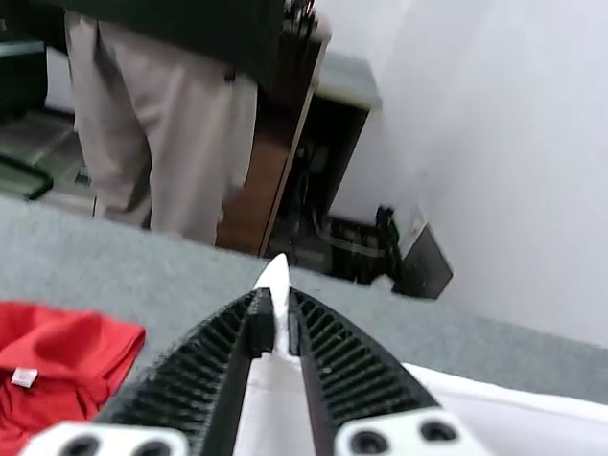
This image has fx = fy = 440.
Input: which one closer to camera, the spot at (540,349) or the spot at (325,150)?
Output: The spot at (540,349).
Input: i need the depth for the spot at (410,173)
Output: It's roughly 53.9 inches from the lens.
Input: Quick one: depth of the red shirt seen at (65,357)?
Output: 16.9 inches, roughly.
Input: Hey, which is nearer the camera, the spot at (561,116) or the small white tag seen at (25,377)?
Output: That would be the small white tag seen at (25,377).
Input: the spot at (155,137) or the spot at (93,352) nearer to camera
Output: The nearer one is the spot at (93,352).
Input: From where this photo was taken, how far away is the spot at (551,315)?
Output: Depth: 33.1 inches.
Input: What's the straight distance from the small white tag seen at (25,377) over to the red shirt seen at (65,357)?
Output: They're about 1.8 inches apart.
